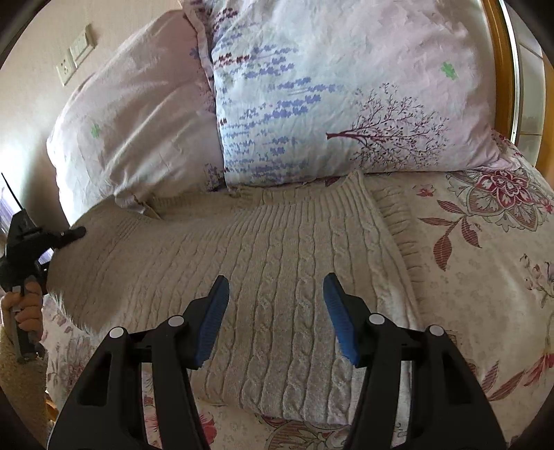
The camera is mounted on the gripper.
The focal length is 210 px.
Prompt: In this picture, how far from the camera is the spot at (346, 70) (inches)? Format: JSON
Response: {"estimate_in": 6.8}

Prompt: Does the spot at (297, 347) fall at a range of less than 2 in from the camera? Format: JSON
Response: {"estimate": false}

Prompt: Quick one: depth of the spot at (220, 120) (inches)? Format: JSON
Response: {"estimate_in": 10.2}

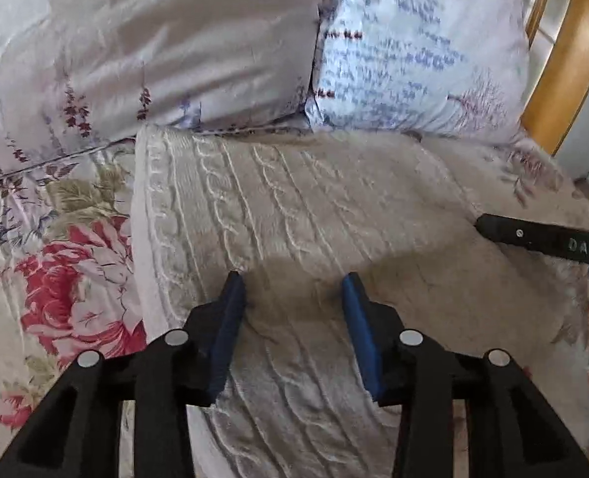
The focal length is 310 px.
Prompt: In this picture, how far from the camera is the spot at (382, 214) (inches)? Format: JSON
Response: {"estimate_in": 6.4}

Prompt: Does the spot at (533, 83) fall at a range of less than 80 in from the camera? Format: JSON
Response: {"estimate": true}

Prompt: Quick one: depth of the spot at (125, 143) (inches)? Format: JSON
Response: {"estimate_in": 9.2}

